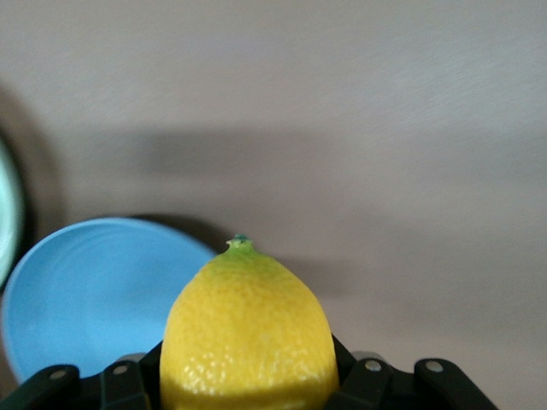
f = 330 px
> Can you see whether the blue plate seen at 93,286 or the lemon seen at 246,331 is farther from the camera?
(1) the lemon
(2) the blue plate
2
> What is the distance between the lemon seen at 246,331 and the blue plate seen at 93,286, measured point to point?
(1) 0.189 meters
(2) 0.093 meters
1
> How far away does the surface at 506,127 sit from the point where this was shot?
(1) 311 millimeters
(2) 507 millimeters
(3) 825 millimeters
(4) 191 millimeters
4
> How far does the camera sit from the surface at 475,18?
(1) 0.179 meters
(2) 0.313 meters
1
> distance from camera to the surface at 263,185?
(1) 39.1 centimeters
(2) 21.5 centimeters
2
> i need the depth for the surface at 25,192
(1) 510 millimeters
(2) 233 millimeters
2
